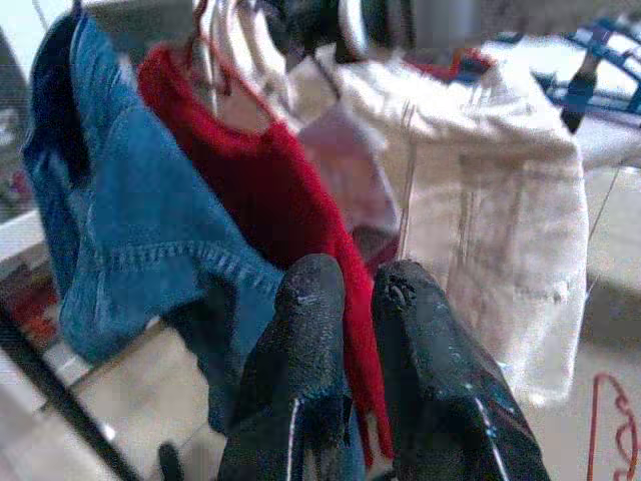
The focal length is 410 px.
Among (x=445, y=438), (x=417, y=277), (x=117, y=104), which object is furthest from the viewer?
(x=117, y=104)

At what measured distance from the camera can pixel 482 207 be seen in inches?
12.08

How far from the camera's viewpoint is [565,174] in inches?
10.62

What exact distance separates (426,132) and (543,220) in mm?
102

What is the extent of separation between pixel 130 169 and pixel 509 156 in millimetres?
239

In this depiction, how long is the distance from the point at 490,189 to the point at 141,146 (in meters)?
0.23

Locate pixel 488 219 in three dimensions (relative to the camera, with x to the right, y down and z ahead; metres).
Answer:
(0.123, -0.016, 0.306)

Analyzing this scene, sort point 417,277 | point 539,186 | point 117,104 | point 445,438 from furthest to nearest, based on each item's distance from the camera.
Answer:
point 539,186
point 117,104
point 417,277
point 445,438

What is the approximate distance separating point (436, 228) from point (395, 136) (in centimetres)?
8.2

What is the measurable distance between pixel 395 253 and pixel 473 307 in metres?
0.07

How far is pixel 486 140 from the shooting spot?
0.910 feet

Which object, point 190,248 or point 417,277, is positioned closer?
point 417,277

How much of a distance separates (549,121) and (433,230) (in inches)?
4.33

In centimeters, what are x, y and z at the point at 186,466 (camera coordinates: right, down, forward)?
(-30.3, 49.3, 88.9)

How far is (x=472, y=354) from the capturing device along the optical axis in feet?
0.21

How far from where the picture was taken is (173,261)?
20.2 cm

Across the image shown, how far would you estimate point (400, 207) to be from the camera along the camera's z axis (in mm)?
325

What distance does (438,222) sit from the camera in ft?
1.05

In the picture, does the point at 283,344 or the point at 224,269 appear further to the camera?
the point at 224,269

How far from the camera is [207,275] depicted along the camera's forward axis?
0.20 metres

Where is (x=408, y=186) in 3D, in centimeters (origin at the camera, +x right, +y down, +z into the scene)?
(6.4, -4.2, 31.3)

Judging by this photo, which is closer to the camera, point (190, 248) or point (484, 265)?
point (190, 248)

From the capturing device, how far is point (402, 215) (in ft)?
1.07
